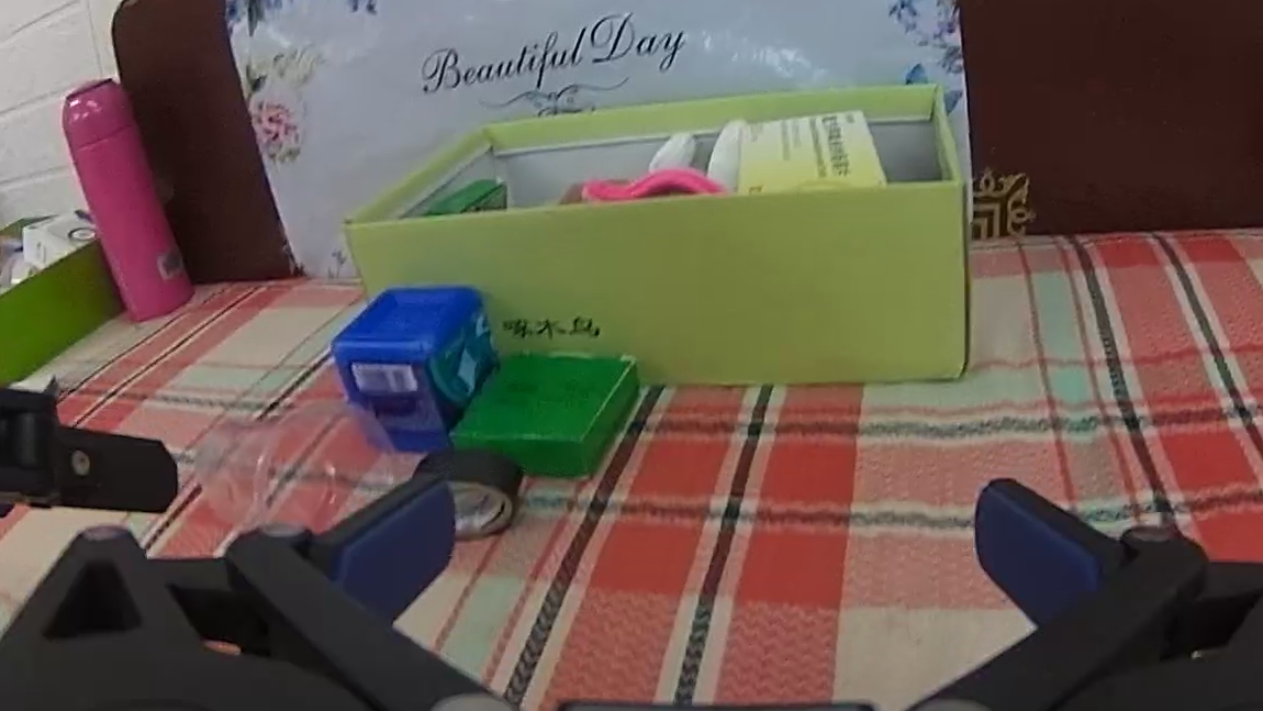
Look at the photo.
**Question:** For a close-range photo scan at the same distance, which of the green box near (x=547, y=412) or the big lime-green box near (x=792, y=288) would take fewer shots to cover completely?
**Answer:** The green box

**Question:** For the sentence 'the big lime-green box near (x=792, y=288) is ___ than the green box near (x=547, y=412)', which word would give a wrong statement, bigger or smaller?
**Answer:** Smaller

